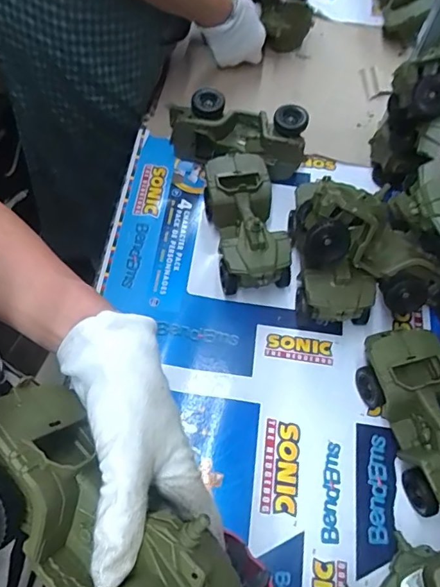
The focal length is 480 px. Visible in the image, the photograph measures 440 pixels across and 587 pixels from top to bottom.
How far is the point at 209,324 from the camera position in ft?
1.921

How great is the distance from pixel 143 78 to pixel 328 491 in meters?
0.592

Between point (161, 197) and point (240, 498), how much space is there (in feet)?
1.315

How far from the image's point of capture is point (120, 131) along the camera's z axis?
73.6 cm

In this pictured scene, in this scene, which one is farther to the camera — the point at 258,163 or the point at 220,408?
the point at 258,163

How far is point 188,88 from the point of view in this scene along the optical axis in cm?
84.0

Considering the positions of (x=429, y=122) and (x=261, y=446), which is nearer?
(x=261, y=446)

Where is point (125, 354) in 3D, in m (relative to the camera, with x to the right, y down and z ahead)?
(-0.056, 0.036, 0.277)

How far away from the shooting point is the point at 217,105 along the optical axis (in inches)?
25.25

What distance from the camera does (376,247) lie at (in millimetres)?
546

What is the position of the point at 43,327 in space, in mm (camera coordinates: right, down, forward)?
(-117, 23, 312)

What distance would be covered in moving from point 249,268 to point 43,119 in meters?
0.418

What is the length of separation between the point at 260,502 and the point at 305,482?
5.3 cm

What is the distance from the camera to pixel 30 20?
0.582 meters

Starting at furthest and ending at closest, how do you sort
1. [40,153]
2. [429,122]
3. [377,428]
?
[40,153]
[429,122]
[377,428]

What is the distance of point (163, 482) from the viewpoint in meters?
0.276

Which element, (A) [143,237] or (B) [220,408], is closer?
(B) [220,408]

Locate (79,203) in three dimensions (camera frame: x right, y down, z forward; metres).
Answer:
(-0.268, -0.169, 0.900)

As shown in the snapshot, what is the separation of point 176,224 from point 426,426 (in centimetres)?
38.3

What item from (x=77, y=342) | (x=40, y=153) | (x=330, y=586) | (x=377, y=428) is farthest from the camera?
(x=40, y=153)

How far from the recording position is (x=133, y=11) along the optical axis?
613 mm

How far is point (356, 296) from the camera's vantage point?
0.539 m

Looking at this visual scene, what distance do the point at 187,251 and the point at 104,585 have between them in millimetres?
458
